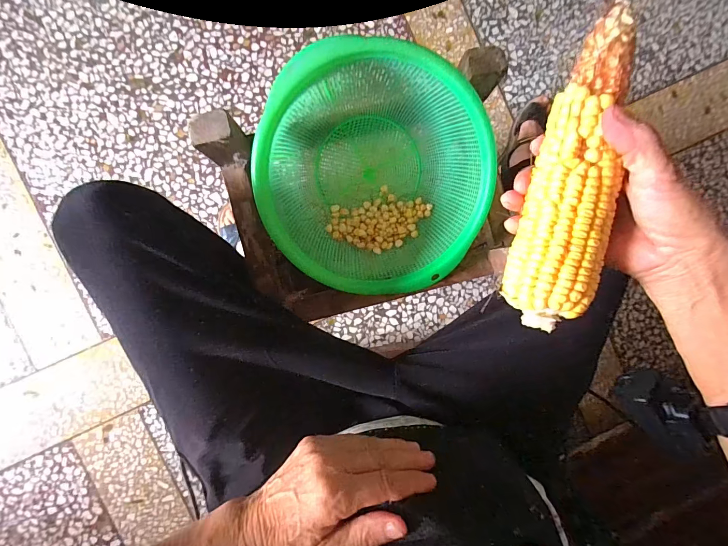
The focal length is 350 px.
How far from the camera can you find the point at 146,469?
777 millimetres

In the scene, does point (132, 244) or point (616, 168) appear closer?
point (616, 168)

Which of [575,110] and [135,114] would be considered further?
[135,114]

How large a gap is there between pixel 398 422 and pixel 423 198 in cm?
29.2

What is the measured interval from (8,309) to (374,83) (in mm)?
881

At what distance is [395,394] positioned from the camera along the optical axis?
390 millimetres

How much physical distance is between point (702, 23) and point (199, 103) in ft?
4.14

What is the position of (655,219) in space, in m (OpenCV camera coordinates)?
(0.188, -0.034, 0.225)

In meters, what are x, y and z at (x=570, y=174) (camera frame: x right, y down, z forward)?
(0.135, -0.064, 0.228)

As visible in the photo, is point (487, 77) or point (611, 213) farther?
point (487, 77)

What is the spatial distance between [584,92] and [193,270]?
0.35m

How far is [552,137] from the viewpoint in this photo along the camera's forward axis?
0.24 meters

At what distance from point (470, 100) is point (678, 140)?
0.89 metres

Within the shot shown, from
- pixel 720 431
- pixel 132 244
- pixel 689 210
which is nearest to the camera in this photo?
pixel 689 210

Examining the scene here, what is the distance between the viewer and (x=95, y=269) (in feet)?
1.02

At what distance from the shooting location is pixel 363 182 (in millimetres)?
477

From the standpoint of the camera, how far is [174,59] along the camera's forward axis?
0.78 m

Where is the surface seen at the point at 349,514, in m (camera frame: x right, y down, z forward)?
(-0.010, 0.160, 0.233)

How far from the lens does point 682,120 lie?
0.90 metres

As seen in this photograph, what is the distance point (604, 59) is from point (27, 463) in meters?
1.17

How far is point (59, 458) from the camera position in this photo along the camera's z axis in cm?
76.0

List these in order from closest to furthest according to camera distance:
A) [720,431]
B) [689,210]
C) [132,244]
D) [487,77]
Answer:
[689,210] → [720,431] → [132,244] → [487,77]

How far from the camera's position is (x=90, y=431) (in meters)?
0.76
